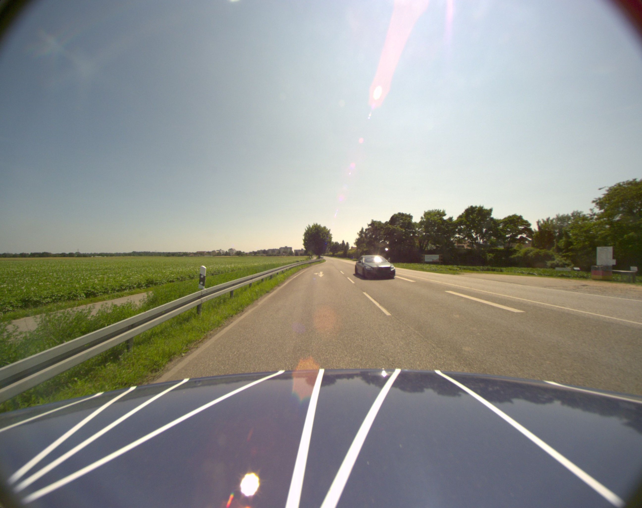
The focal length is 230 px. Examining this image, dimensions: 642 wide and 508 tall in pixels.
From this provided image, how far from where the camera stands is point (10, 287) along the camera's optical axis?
35.3 ft

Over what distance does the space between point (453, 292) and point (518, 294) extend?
2291 mm

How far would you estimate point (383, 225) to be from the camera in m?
53.9

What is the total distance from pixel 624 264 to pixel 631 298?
147 feet

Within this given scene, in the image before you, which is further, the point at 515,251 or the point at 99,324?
the point at 515,251

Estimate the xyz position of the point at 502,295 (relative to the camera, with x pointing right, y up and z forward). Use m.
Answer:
(6.77, -1.45, 8.47)

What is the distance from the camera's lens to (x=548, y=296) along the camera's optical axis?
840 cm

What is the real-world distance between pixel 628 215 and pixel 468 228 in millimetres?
23301

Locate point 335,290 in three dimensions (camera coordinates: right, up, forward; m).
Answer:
(0.60, -1.55, 10.26)

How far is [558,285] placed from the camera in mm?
12752

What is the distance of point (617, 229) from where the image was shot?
3201 cm

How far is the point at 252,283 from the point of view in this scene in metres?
9.32

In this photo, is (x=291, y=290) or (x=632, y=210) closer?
(x=291, y=290)

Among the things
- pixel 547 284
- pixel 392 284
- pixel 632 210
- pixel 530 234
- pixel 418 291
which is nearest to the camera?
pixel 418 291

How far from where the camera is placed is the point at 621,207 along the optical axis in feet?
107

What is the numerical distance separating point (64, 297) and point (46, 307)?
1.80 ft

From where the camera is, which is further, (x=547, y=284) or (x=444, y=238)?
(x=444, y=238)

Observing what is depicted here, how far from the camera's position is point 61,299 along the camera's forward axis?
9221mm

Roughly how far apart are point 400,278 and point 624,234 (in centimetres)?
3935

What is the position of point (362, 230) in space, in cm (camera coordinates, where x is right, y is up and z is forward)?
(1015, 662, 5659)

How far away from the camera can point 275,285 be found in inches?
452

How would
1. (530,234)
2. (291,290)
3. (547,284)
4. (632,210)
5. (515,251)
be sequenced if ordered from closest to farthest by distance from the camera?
1. (291,290)
2. (547,284)
3. (632,210)
4. (530,234)
5. (515,251)

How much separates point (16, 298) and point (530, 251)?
7863cm
